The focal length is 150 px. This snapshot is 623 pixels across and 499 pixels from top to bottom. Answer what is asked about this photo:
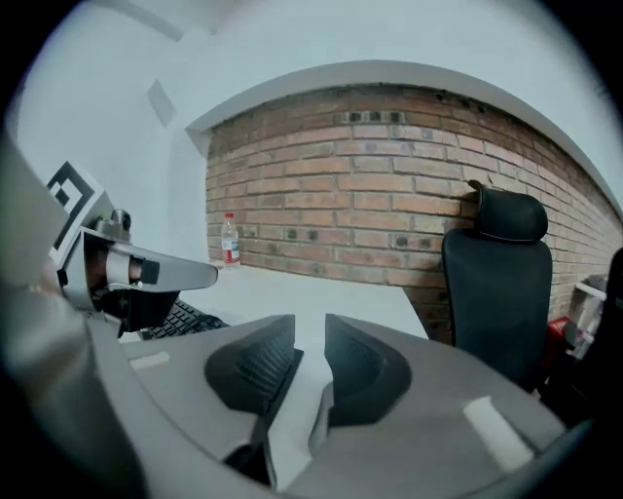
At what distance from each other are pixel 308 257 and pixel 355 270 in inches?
6.67

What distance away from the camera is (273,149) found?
496 mm

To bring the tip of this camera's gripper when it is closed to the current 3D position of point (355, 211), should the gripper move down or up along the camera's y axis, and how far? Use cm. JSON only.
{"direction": "up", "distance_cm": 16.4}

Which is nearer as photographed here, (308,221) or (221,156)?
(308,221)

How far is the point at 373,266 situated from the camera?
45.2cm

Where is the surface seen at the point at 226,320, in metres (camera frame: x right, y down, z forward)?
(-0.183, 0.157, 0.270)

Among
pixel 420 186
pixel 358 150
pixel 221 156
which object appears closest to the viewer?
pixel 420 186

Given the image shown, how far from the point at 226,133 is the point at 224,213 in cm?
40.4

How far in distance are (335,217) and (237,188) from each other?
441mm

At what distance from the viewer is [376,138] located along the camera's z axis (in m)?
0.38

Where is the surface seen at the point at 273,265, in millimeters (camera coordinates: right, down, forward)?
(-155, 76, 571)

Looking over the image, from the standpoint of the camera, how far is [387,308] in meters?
0.33

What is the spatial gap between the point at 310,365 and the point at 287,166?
56.4 cm

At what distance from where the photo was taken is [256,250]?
0.59m

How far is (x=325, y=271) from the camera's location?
1.659 ft

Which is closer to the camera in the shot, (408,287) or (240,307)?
(240,307)

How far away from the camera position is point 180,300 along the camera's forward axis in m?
0.27

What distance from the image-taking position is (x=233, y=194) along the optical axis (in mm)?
584

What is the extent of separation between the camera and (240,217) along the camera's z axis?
58.7cm

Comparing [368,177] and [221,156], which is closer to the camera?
[368,177]

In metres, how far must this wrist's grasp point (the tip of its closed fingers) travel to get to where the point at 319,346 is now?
0.17

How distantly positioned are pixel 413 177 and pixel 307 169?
342 millimetres

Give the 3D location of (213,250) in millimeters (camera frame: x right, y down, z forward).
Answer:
(-507, 23, 678)

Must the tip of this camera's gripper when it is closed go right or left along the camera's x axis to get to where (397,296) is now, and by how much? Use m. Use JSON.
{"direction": "right", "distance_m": 0.252}

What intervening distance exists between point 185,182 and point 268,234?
49.9 centimetres

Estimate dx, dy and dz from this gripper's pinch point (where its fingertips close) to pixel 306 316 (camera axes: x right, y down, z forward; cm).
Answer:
(-0.6, 10.1, 20.0)

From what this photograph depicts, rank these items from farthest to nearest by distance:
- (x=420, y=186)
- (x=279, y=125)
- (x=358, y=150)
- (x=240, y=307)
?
(x=279, y=125)
(x=358, y=150)
(x=420, y=186)
(x=240, y=307)
